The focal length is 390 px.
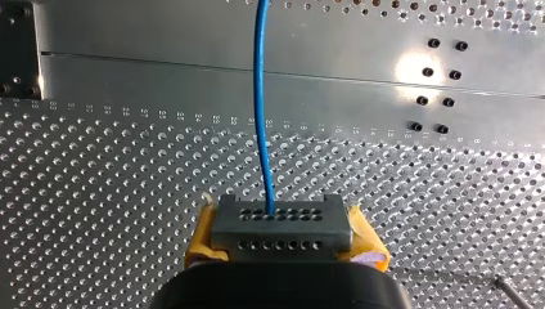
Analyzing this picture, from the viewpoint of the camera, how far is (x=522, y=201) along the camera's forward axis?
47.0 cm

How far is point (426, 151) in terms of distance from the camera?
45.0cm

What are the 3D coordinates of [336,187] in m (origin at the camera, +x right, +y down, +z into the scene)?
(0.074, 0.026, 0.463)

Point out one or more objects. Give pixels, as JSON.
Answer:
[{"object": "cable", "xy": [260, 97]}]

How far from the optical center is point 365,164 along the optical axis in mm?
454

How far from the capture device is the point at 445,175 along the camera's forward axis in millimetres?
459

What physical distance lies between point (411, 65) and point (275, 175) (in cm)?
19.4

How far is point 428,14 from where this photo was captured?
15.91 inches

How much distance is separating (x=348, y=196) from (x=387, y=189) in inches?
1.83

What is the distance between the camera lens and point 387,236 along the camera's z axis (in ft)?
1.586

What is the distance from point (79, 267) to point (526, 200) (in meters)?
0.559

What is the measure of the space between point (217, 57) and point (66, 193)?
9.57 inches

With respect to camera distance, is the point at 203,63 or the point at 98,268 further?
the point at 98,268

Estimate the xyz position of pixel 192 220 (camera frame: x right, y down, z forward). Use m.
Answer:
(-0.101, 0.068, 0.474)

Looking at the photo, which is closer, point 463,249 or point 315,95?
point 315,95

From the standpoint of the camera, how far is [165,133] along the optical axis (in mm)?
441

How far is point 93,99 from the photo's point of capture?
0.428 meters

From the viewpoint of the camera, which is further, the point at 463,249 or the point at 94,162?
the point at 463,249
